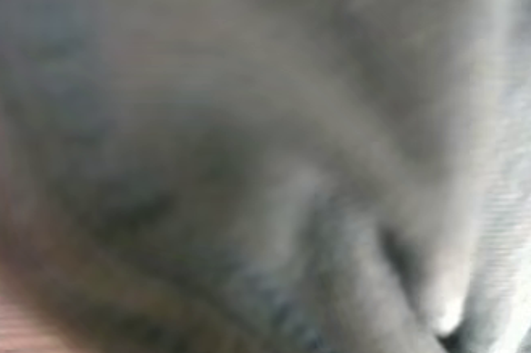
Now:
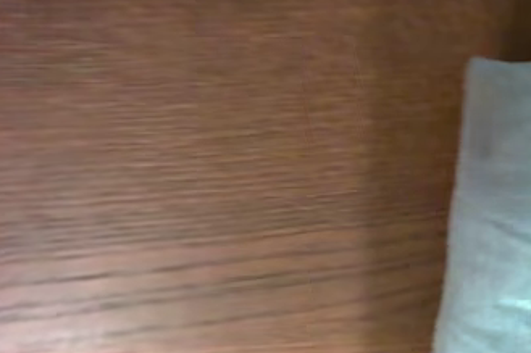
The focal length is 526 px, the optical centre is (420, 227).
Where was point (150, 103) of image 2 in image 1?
out of view
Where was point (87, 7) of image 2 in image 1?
out of view
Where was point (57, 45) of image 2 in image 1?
out of view
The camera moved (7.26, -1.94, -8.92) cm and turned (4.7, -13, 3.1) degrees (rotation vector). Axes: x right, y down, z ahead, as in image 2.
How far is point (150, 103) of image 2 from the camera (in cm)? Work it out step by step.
Same point in image 1: out of view, so can't triangulate
Depth by eye ≈ 14.8 cm
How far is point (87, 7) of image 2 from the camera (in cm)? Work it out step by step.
Same point in image 1: out of view, so can't triangulate
Depth by eye ≈ 13.7 cm
